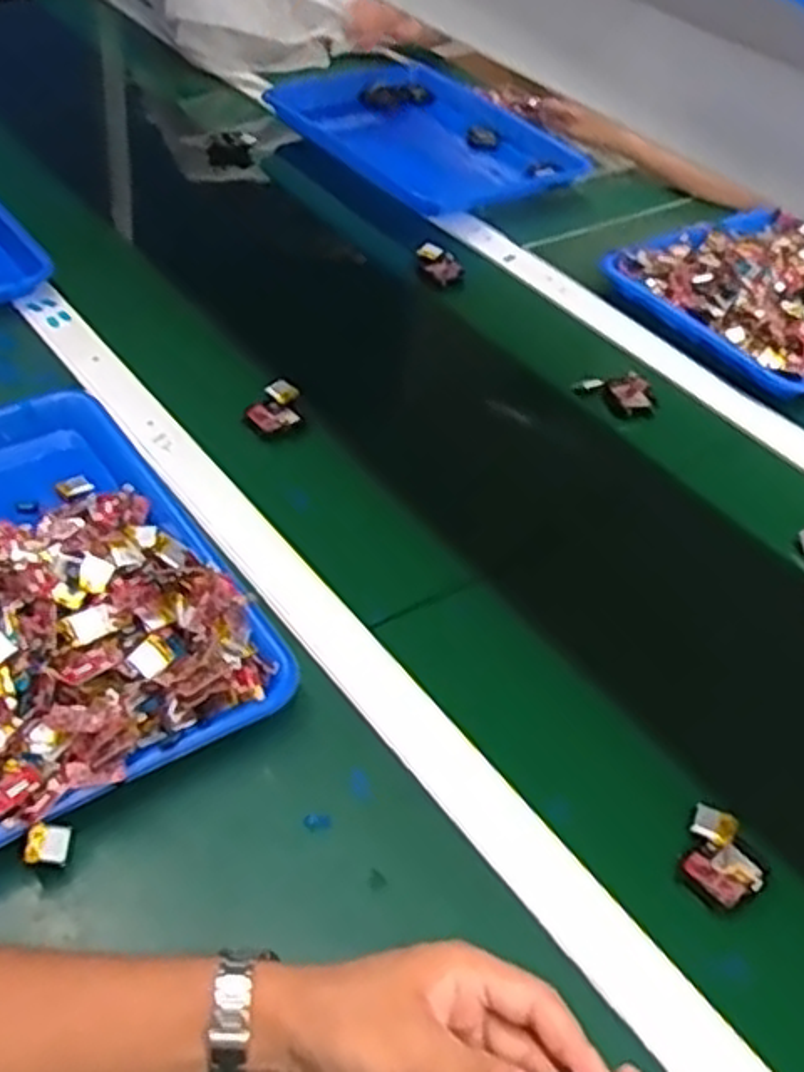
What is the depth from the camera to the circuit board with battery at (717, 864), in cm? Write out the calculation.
Edges: (695, 804), (750, 900)
Real span parallel to the image plane ≈ 6.0 cm
Span in the image = √((750 − 695)² + (900 − 804)²) = 111 px
Focal length ≈ 1010 px
Distance from the camera = focal length × real span / span in the image = 1010 × 6.0 / 111 = 54.6 cm
